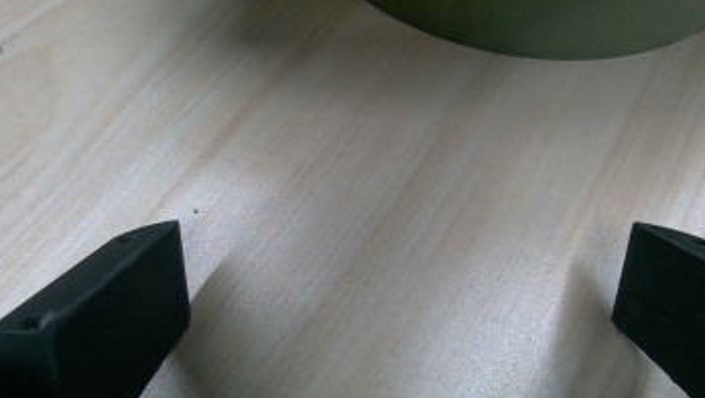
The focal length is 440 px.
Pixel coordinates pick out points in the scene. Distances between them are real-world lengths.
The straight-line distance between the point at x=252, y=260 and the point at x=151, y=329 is 3.4cm.
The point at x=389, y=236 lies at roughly 10.4cm from the camera.
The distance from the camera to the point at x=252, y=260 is 10.2cm.
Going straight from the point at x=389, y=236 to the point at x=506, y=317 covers 3.2cm.
